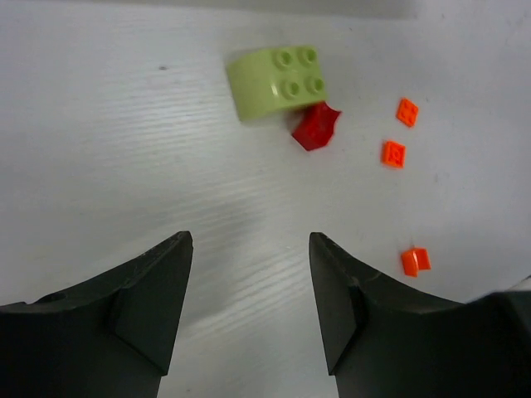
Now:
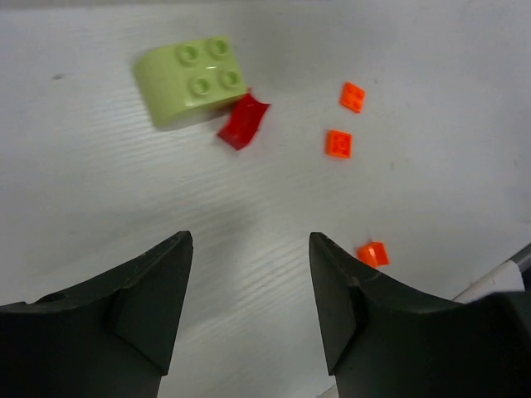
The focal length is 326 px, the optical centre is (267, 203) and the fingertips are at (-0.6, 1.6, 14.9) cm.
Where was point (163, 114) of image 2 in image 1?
[254, 111]
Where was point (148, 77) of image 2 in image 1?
[244, 76]
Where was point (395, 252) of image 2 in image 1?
[436, 258]
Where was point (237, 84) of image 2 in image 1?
[321, 90]
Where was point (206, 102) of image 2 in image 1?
[294, 103]
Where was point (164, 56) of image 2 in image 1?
[262, 59]
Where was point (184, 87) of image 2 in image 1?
[277, 88]
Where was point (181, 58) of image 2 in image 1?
[277, 62]
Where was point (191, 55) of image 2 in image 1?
[285, 60]
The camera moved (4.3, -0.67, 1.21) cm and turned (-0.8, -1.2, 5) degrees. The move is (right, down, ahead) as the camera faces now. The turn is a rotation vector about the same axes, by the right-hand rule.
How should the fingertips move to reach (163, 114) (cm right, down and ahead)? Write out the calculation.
Match in image 1: (254, 111)
Lens distortion: small
With the camera's turn undone = (254, 111) rotated by (0.8, 1.2, -5) degrees = (253, 107)
Shift in x = 253 - 163 = 90 px
Pixels from centre = 253 - 267 = -14 px
Depth = (focal length * move right - pixels from centre * move ahead) / shift = (326 * 4.3 - (-14) * 1.21) / 90 = (1401.8 - (-16.94)) / 90 = 1418.74 / 90 = 15.8 cm
Right of the camera = (x - centre x) * depth / focal length = (163 - 267) * 15.8 / 326 = -5.0 cm
Down from the camera = (y - centre y) * depth / focal length = (114 - 203) * 15.8 / 326 = -4.3 cm
From the fingertips = (right, down, depth) - fingertips = (-5.0, -4.3, 15.8) - (-0.6, 1.6, 14.9) = (-4.4, -5.9, 0.9) cm
Is that point where the fingertips would close? no
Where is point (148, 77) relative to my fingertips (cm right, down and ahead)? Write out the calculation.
Match in image 1: (244, 76)
Lens distortion: small
With the camera's turn undone = (244, 76) rotated by (0.8, 1.2, -5) degrees = (240, 73)
Shift in x = 240 - 148 = 92 px
Pixels from centre = 240 - 267 = -27 px
Depth = (focal length * move right - pixels from centre * move ahead) / shift = (326 * 4.3 - (-27) * 1.21) / 92 = (1401.8 - (-32.67)) / 92 = 1434.47 / 92 = 15.6 cm
Right of the camera = (x - centre x) * depth / focal length = (148 - 267) * 15.6 / 326 = -5.7 cm
Down from the camera = (y - centre y) * depth / focal length = (77 - 203) * 15.6 / 326 = -6.0 cm
From the fingertips = (right, down, depth) - fingertips = (-5.7, -6.0, 15.6) - (-0.6, 1.6, 14.9) = (-5.1, -7.6, 0.7) cm
Is that point where the fingertips would close? no
